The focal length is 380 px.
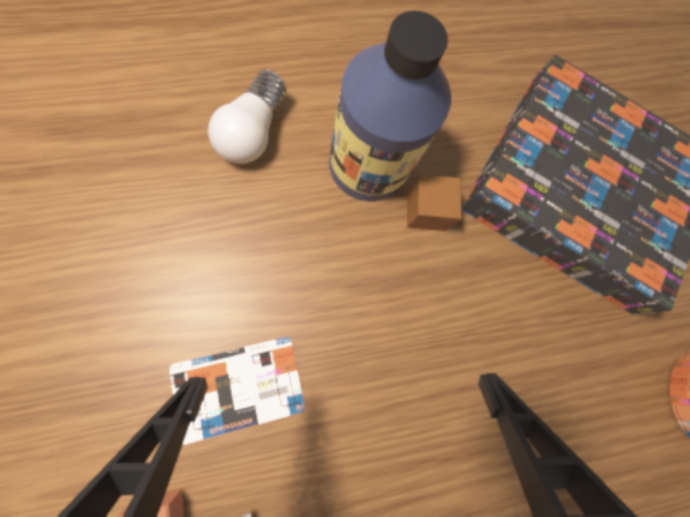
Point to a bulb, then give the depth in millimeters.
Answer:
(247,120), 271 millimeters

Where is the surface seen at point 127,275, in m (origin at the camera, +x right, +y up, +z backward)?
(-0.159, -0.012, -0.277)

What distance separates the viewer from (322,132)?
323mm

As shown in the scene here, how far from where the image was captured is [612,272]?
286mm

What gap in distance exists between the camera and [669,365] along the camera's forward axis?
31.4 centimetres

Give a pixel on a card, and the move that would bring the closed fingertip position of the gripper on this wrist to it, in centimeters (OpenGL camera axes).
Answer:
(243,388), offset (-7.2, -4.7, -12.8)

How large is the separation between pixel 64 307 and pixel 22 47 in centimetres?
21.9

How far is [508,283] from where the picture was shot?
313mm

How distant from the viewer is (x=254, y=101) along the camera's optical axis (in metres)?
0.281

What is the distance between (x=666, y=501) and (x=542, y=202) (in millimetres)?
246

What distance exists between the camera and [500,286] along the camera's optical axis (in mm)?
311

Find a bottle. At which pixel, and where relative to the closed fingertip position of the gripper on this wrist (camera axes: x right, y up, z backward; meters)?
(390, 108), offset (0.026, 0.128, -0.069)

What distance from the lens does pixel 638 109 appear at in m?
0.324

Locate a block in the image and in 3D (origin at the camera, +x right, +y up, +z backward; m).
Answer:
(434,202), at (0.067, 0.042, -0.284)

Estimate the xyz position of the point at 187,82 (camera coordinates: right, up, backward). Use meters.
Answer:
(-0.132, 0.147, -0.318)

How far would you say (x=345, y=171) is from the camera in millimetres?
281

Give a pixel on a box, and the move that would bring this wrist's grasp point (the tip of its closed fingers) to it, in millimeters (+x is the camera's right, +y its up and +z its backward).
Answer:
(592,189), offset (196, 100, -159)

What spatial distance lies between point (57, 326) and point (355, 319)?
21.0 centimetres

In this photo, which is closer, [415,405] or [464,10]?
[415,405]

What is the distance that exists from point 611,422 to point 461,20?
378 millimetres

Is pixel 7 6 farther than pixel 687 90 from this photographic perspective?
No

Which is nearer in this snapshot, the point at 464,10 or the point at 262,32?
the point at 262,32
